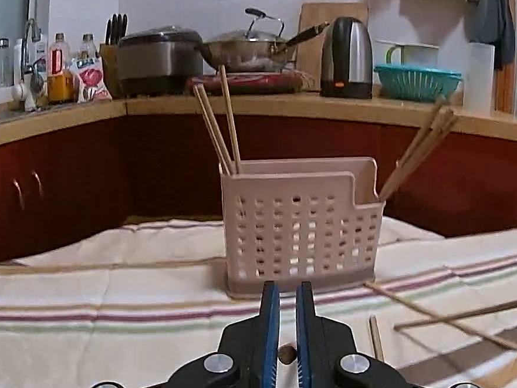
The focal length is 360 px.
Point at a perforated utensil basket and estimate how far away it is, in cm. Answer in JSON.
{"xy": [298, 221], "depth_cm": 38.2}
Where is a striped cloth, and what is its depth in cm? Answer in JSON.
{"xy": [122, 306], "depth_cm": 37.2}
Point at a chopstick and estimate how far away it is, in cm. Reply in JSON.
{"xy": [412, 306], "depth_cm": 38.8}
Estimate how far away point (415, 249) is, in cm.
51.7
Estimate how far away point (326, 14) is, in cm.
121.8
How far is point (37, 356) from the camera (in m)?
0.274
